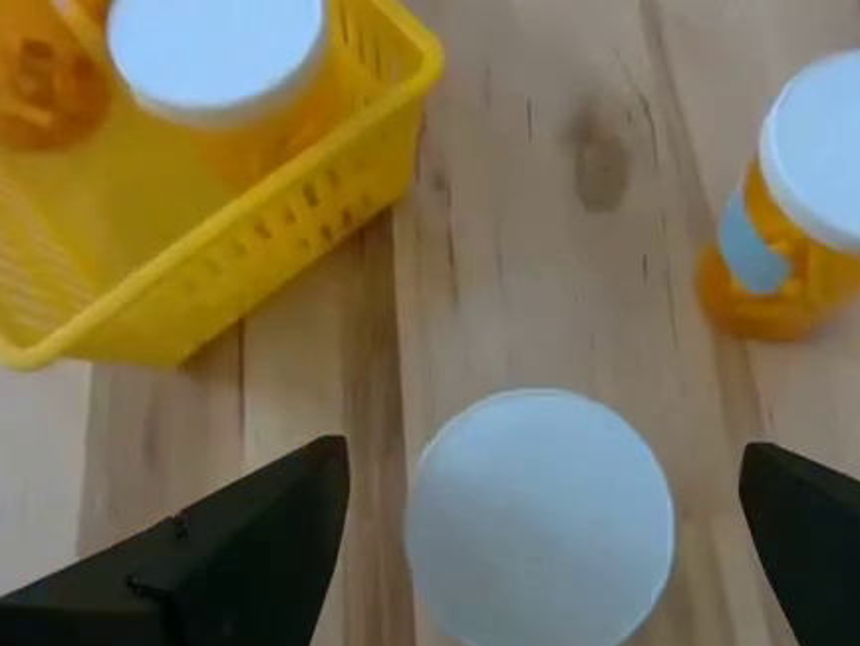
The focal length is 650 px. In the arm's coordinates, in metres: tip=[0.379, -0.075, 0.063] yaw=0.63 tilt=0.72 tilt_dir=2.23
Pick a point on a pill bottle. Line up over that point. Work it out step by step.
Pill bottle: pixel (539, 521)
Going straight down, the gripper lands at: (556, 475)
Offset right in the picture ≈ -0.003 m
Offset up in the picture ≈ -0.008 m
Picture right, in the arm's axes = (cos(yaw), sin(yaw)) = (cos(0.63), sin(0.63)) = (0.808, 0.589)
Picture up, in the arm's axes = (-sin(yaw), cos(yaw)) = (-0.589, 0.808)
Move = offset right × picture right + offset up × picture up = -0.003 × (0.808, 0.589) + (-0.008) × (-0.589, 0.808) = (0.002, -0.008) m
Target = tip + move = (0.379, -0.075) + (0.002, -0.008) = (0.381, -0.083) m
Length of the move = √(0.002² + (-0.008)²) = 0.008 m
Lined up to begin with (within 0.02 m)? 0.008 < 0.02, so yes
